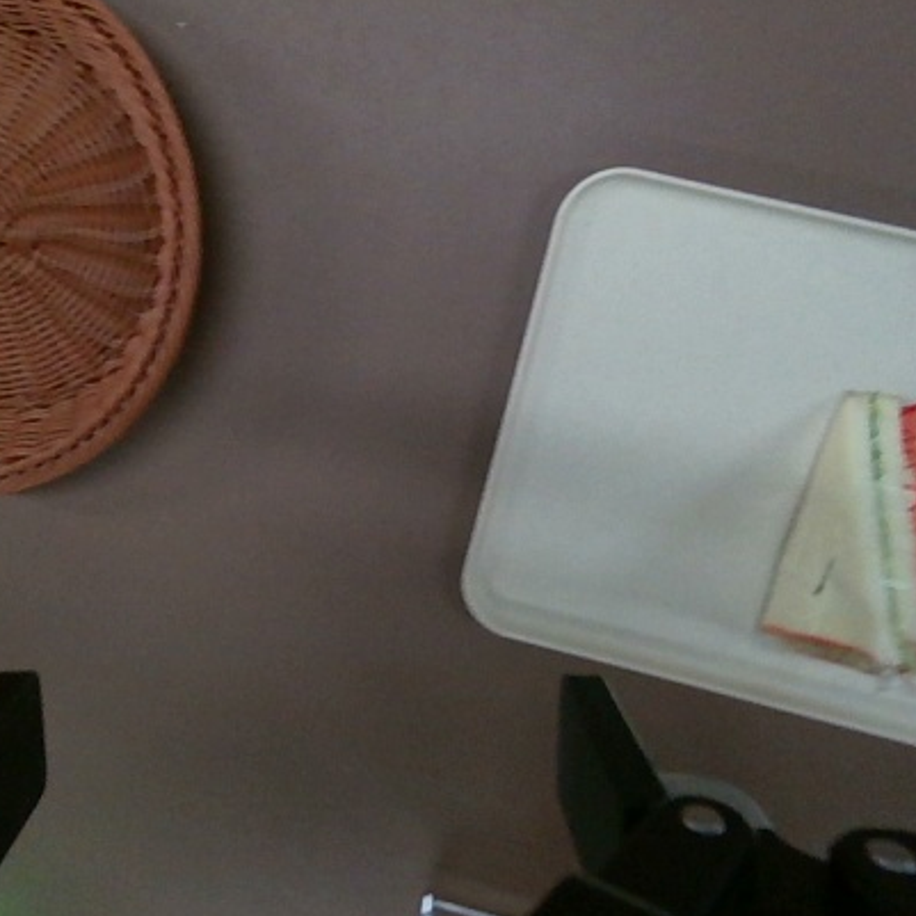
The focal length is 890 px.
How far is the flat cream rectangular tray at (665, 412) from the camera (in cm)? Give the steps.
Real span: about 26.7 cm
Opposite edges: (773, 706), (897, 228)
Span in pixels = sqrt((897 - 773)^2 + (706 - 228)^2) = 494 px
Distance = focal length * real span / span in pixels = 890 * 26.7 / 494 = 48.1 cm
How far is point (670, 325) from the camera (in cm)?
46.9
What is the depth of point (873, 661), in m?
0.44
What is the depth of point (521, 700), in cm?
52.2
